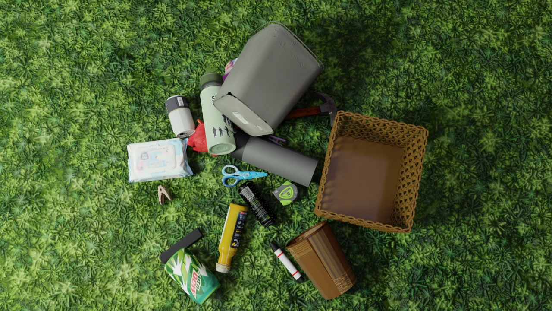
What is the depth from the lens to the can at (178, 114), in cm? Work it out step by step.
Edges: (174, 95), (186, 137)
Real size across the view: about 12.9 cm
Size in pixels = sqrt((186 - 174)^2 + (137 - 95)^2) = 44 px
Focal length: about 400 px
Distance = focal length * real size / size in pixels = 400 * 12.9 / 44 = 117.3 cm
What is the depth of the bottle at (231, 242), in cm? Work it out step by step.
Edges: (239, 205), (222, 272)
Real size across the view: about 19.4 cm
Size in pixels = sqrt((239 - 222)^2 + (272 - 205)^2) = 69 px
Distance = focal length * real size / size in pixels = 400 * 19.4 / 69 = 112.5 cm
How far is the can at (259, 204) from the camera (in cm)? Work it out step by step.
Edges: (243, 183), (271, 224)
Real size across the view: about 14.0 cm
Size in pixels = sqrt((271 - 243)^2 + (224 - 183)^2) = 50 px
Distance = focal length * real size / size in pixels = 400 * 14.0 / 50 = 112.0 cm
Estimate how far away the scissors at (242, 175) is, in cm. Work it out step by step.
Edges: (223, 166), (265, 176)
Real size across the view: about 12.6 cm
Size in pixels = sqrt((265 - 223)^2 + (176 - 166)^2) = 43 px
Distance = focal length * real size / size in pixels = 400 * 12.6 / 43 = 117.2 cm
